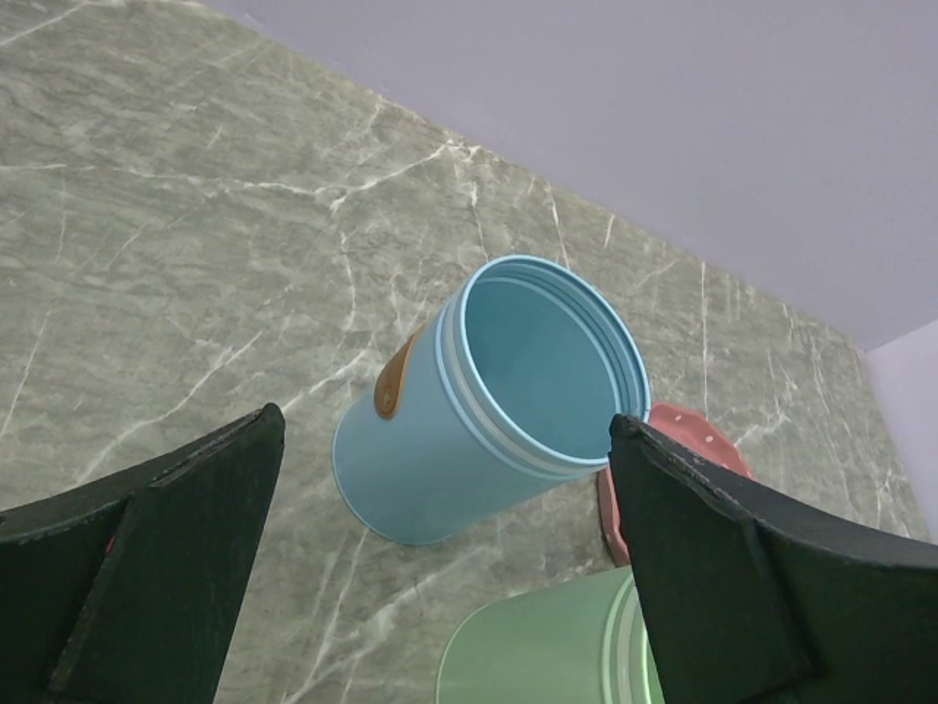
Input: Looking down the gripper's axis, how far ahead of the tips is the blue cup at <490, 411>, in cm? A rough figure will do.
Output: 5 cm
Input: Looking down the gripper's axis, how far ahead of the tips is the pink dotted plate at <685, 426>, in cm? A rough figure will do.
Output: 20 cm
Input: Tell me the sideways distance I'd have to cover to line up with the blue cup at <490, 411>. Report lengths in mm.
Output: Right 14 mm
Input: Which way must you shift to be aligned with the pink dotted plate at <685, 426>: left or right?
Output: Right
